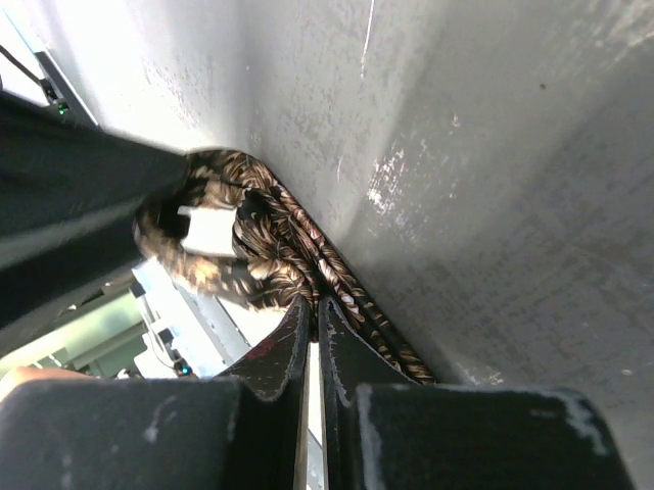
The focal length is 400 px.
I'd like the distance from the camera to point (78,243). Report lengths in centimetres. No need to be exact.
14 centimetres
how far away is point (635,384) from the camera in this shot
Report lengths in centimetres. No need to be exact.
7 centimetres
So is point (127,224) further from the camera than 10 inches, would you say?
no
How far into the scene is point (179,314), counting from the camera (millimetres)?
526 millimetres
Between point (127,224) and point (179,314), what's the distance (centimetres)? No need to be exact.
41 centimetres
